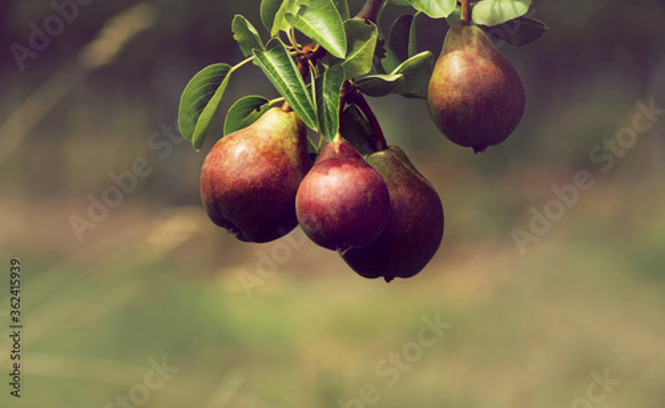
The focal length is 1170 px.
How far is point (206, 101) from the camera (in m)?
0.798
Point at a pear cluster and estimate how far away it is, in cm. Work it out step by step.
Pixel: (323, 196)
Edges: (206, 158), (440, 233)
Size in pixels = sqrt((440 - 206)^2 + (233 - 158)^2) = 246 px
Real size ≈ 15.7 cm
Distance from the camera = focal length * real size / size in pixels = 1170 * 15.7 / 246 = 74.7 cm
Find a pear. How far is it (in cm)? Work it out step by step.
Pixel: (403, 222)
Edges: (391, 279), (407, 157)
Size in pixels = sqrt((407 - 391)^2 + (279 - 157)^2) = 123 px
Real size ≈ 8.0 cm
Distance from the camera = focal length * real size / size in pixels = 1170 * 8.0 / 123 = 76.1 cm
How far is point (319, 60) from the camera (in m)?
0.776
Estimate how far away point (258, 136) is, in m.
0.760
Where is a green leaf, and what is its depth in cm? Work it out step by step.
Pixel: (286, 80)
Edges: (266, 44), (317, 129)
Size in pixels = sqrt((317 - 266)^2 + (129 - 44)^2) = 99 px
Real size ≈ 6.0 cm
Distance from the camera = focal length * real size / size in pixels = 1170 * 6.0 / 99 = 70.9 cm
